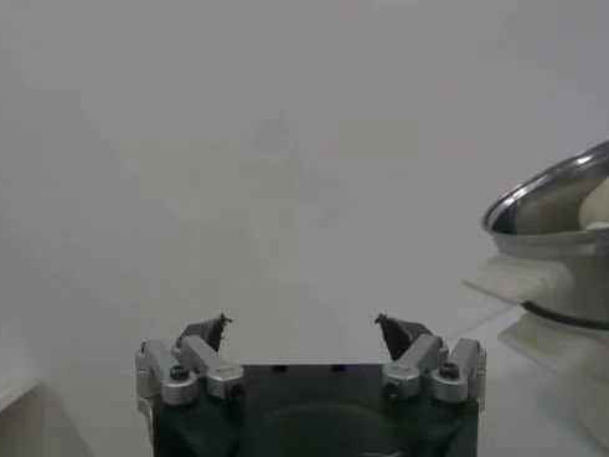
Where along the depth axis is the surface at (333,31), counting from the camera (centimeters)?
59.6 centimeters
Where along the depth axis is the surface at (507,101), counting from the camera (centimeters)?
62.3 centimeters
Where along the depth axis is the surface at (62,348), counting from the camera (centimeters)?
63.4 centimeters
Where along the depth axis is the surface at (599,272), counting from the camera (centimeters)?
27.3 centimeters
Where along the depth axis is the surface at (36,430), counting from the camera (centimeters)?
64.9 centimeters
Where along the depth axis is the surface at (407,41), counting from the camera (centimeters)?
60.4 centimeters
